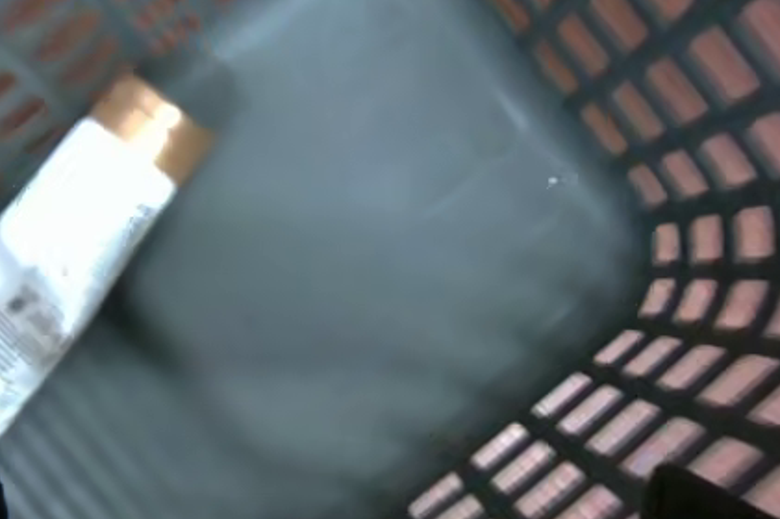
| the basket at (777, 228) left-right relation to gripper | Right |
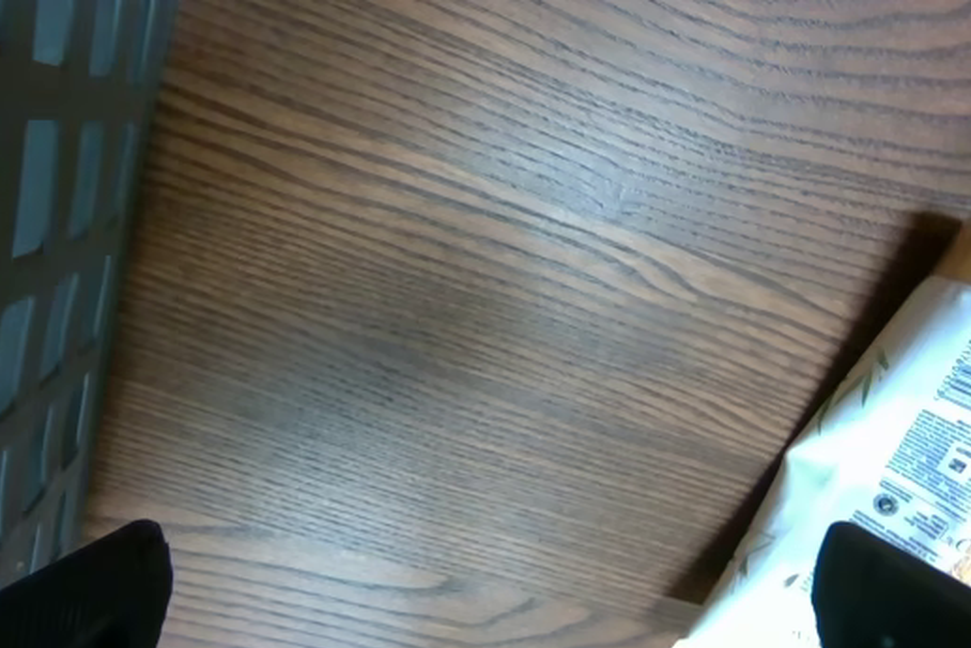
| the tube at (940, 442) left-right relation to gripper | Right |
